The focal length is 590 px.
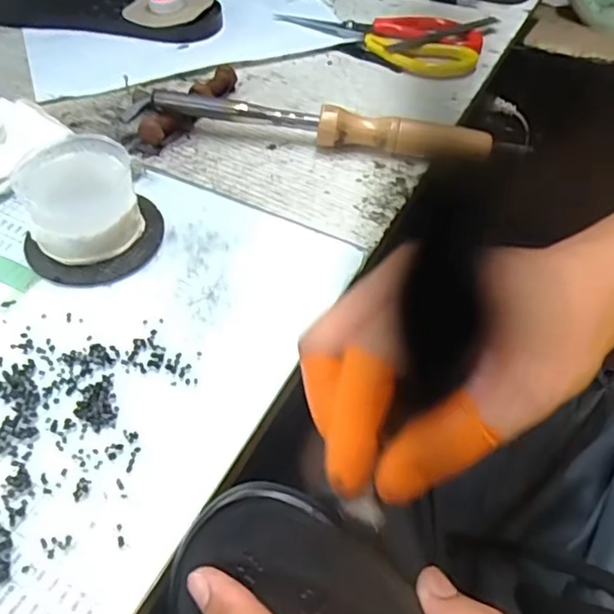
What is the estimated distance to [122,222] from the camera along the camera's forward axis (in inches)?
13.45

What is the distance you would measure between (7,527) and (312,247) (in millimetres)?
217

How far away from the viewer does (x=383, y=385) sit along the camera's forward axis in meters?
0.214

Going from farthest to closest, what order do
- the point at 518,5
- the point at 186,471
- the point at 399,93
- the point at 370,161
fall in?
the point at 518,5, the point at 399,93, the point at 370,161, the point at 186,471

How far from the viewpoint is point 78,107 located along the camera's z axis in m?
0.469

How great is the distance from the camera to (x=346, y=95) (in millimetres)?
492

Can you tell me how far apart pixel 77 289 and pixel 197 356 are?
0.287ft

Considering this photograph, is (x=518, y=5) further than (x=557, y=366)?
Yes

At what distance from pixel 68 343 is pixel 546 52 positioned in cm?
58.8

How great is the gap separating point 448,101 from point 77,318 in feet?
1.158

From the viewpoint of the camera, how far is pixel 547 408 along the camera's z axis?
0.214 meters

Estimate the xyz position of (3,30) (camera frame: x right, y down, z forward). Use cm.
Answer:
(-28.9, -26.3, 54.2)

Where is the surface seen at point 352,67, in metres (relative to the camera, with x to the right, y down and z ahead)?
(0.041, -0.217, 0.523)

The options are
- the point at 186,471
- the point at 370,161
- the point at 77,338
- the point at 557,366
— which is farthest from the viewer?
the point at 370,161

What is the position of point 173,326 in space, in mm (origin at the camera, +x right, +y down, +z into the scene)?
(-73, 10, 321)

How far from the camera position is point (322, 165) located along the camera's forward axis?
1.411 feet

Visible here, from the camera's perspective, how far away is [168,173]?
0.415 m

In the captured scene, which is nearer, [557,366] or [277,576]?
[557,366]

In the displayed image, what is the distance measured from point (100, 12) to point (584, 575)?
24.04 inches

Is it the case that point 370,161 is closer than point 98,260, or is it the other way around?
point 98,260

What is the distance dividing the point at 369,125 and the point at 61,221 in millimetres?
226

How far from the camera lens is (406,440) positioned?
216 mm

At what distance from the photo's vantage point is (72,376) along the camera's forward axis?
0.299m
